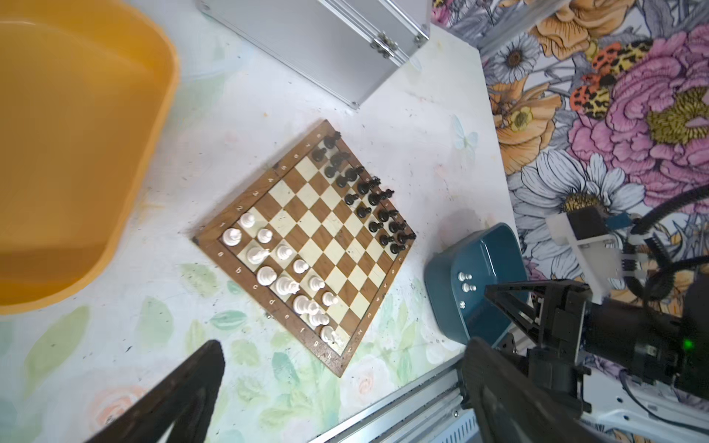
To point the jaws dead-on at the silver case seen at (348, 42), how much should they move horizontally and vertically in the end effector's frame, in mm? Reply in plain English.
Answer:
The alignment correction needed for the silver case seen at (348, 42) in the tool frame is 8 millimeters right and 128 millimeters up.
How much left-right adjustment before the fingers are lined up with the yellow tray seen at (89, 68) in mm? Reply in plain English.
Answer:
Seen from the wrist camera, the yellow tray seen at (89, 68) is offset from the fingertips by 252 millimeters left.
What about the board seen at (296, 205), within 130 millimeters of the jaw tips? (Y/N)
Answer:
N.
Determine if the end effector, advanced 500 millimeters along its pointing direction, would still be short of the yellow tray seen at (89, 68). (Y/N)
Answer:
N.
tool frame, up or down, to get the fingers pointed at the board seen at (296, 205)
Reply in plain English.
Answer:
To aim directly at the board seen at (296, 205), the end effector must shift, in its own frame, down.
